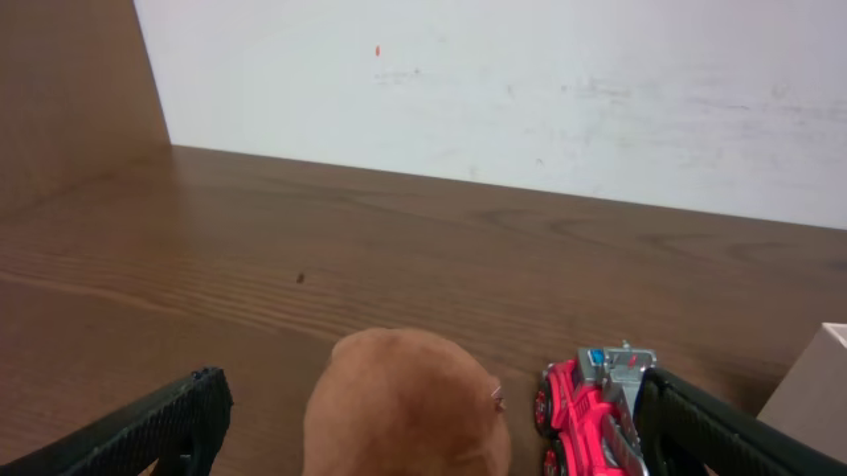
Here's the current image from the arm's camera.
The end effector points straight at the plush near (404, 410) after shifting 0.4 in to the left and 3.4 in down.
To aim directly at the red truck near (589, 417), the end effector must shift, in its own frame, down.
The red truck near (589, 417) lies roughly 6.6 in from the fingertips.
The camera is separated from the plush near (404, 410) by 7.8 in.
